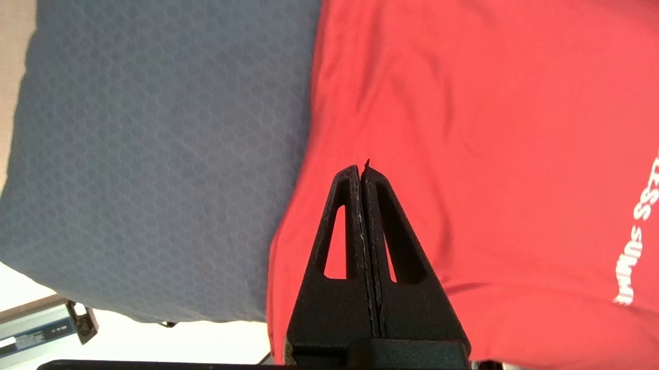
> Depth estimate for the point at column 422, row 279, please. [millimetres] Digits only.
86
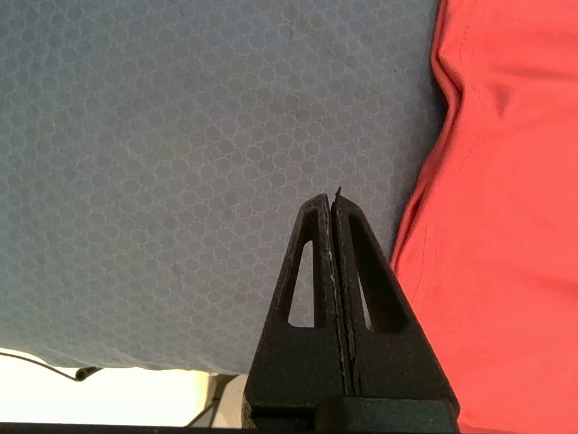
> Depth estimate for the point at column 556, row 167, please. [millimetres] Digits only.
218
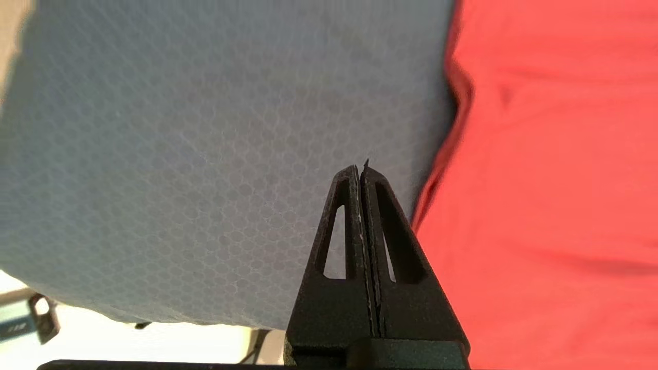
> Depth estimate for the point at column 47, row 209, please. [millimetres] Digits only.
186
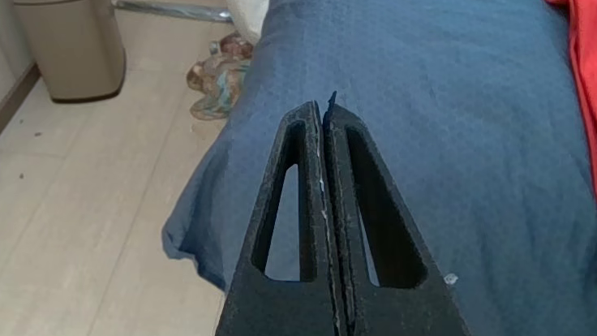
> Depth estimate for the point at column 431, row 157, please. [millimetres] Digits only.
342
